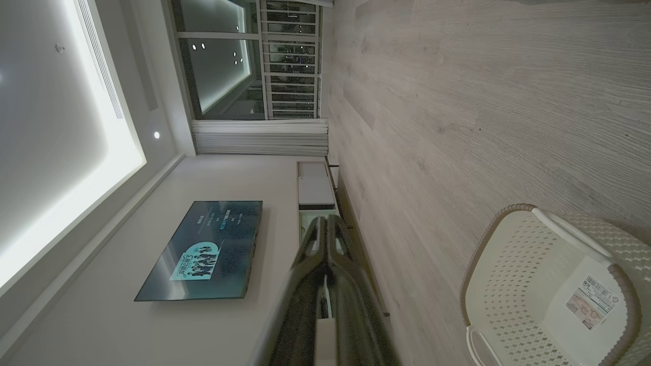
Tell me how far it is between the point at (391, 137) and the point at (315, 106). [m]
3.17 m

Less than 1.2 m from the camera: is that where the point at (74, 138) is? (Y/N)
N

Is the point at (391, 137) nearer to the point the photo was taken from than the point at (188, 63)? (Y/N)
Y

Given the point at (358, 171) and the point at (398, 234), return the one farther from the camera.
the point at (358, 171)

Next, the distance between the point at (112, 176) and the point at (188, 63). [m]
2.28 m

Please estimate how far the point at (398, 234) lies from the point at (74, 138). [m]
3.40 m

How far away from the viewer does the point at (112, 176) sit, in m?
2.94 m

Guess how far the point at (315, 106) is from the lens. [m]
4.31 m

